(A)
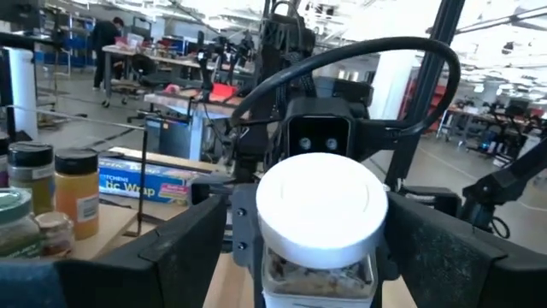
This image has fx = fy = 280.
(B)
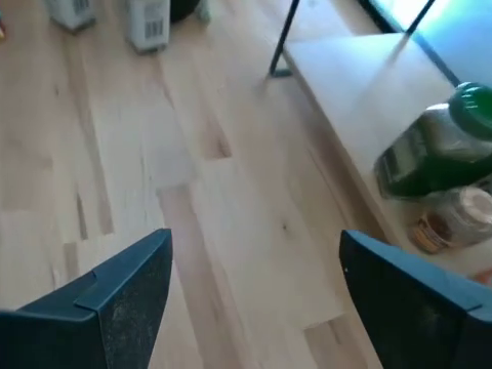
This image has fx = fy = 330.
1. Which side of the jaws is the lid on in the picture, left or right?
right
